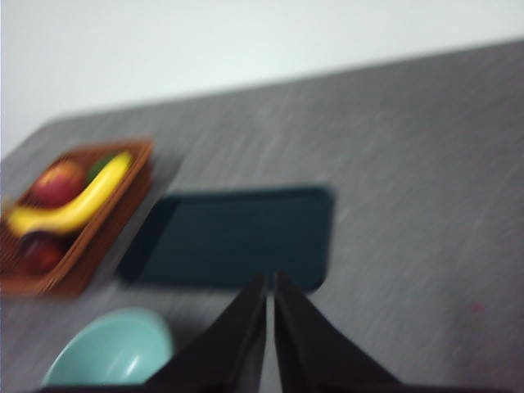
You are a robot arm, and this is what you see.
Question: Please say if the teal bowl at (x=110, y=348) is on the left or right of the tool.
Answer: left

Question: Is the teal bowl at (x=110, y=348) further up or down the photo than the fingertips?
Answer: down

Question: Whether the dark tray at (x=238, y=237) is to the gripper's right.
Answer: nope

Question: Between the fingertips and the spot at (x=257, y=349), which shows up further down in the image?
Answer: the spot at (x=257, y=349)

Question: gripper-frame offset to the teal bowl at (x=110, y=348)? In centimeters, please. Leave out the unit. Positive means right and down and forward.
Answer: [-15.1, 19.2, 17.3]

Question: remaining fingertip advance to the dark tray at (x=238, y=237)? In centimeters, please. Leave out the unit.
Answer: 30.2

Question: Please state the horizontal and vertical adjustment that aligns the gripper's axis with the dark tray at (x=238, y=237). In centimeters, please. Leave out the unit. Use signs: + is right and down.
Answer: [-3.7, 14.2]

